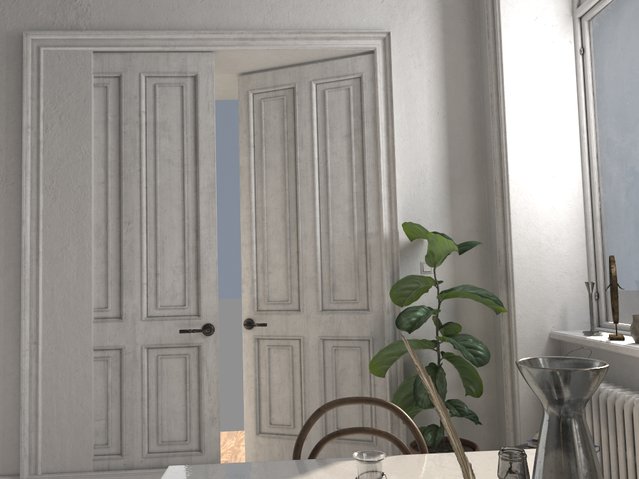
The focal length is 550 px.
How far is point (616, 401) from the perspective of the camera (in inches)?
95.8

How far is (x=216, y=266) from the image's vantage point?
3581 millimetres

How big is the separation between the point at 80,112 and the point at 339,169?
1.73m

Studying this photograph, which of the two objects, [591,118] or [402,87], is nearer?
[591,118]

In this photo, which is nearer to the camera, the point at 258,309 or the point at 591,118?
the point at 591,118

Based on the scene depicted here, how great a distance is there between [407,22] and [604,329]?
2321 millimetres

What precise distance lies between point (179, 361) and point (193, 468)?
2120mm

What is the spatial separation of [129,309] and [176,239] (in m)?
0.53

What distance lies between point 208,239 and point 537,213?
206cm

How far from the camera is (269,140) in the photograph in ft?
13.1

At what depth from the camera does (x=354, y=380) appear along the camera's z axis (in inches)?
145

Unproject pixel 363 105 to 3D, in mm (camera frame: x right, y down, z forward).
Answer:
(296, -938, 3729)

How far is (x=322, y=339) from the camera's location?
3762 mm

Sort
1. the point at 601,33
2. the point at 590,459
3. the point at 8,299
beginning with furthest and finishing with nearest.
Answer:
the point at 8,299, the point at 601,33, the point at 590,459

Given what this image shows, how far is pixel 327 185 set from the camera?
12.5 ft

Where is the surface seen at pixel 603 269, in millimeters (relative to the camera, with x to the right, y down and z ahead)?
(1663, 149, 3244)

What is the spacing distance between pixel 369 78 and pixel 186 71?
1.22 m

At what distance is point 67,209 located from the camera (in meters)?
3.53

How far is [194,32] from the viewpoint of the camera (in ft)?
11.8

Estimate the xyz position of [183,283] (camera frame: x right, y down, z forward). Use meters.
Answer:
(-0.88, 0.25, 3.58)

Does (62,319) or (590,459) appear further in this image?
(62,319)

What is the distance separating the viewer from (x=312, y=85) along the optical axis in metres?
3.87

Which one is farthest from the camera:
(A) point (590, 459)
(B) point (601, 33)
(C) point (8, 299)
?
(C) point (8, 299)
